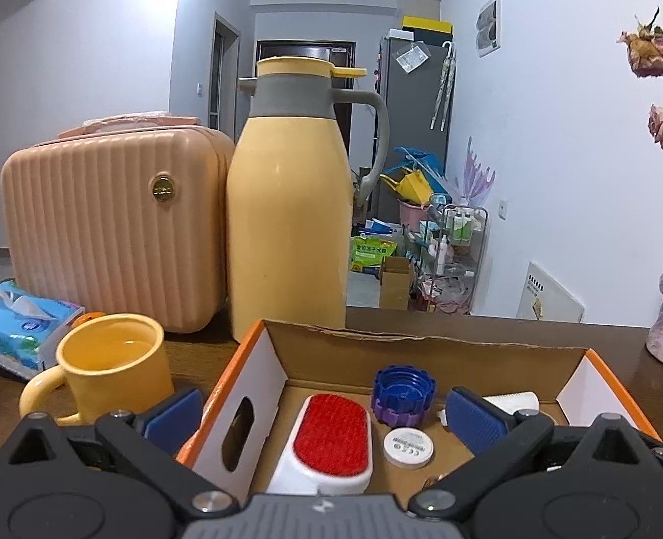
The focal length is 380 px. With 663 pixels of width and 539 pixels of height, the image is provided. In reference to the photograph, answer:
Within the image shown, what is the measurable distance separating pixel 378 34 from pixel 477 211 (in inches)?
123.62

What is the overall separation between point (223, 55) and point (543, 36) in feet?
10.697

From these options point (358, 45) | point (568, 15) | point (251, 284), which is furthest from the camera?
point (358, 45)

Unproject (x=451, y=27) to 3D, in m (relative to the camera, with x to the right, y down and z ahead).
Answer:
(0.953, -1.943, 2.497)

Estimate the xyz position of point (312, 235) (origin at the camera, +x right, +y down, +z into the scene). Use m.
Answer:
(-0.019, -0.034, 0.377)

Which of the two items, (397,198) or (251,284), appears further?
(397,198)

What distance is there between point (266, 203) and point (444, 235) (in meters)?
1.698

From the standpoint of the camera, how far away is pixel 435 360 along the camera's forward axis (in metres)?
0.331

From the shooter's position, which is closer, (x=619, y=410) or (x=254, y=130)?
(x=619, y=410)

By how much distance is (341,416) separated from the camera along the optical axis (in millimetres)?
264

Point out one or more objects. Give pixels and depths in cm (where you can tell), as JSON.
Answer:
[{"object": "small white round disc", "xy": [407, 447], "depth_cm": 27.2}, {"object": "open cardboard box", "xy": [429, 349], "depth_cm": 32.8}, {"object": "yellow mug", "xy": [112, 364]}, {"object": "blue tissue pack", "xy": [15, 329], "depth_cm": 28.5}]

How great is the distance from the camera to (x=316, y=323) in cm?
41.3

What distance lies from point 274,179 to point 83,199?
0.215 metres

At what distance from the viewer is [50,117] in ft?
7.342

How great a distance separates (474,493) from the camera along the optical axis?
60 mm

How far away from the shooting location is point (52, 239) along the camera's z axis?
0.361 metres

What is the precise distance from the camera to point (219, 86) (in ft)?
11.250

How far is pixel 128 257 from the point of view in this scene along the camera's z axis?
37.2 centimetres
